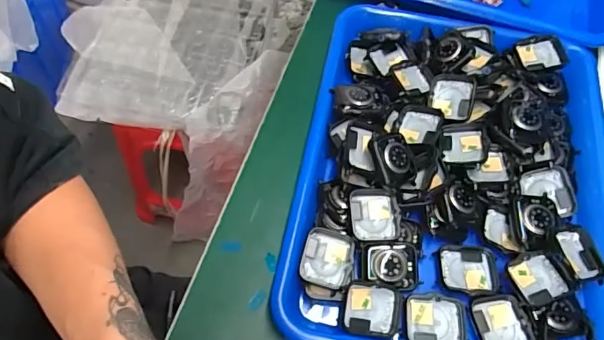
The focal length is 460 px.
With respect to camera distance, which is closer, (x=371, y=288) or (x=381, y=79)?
(x=371, y=288)

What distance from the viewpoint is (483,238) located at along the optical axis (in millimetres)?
363

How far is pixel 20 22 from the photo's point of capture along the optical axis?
3.323 ft

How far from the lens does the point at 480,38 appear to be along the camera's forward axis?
45.1 centimetres

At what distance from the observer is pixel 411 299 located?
1.115 ft

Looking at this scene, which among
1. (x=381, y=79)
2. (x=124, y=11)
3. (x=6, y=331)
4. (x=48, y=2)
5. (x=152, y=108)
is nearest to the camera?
(x=6, y=331)

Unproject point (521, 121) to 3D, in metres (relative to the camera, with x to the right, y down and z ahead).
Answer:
(0.178, -0.039, 0.381)

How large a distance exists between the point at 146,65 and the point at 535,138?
0.621m

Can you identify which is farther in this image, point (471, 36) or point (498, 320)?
point (471, 36)

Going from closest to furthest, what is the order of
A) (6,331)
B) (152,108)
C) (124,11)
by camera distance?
1. (6,331)
2. (152,108)
3. (124,11)

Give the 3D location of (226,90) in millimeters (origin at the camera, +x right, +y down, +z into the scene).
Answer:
(-125, -132, 760)

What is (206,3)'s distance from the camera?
87.1 centimetres

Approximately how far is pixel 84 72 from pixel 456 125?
0.662m

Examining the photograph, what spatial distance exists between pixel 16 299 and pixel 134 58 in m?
0.552

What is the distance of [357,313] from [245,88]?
0.501m

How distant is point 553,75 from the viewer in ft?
1.431

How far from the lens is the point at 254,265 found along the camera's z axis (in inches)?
14.25

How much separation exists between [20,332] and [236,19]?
0.675m

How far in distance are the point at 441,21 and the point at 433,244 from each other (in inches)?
8.85

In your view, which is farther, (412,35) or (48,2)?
(48,2)

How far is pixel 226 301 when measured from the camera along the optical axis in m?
0.350

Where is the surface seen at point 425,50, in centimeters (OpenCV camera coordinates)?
(11.3, -11.0, 42.8)

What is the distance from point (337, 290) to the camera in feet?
1.108
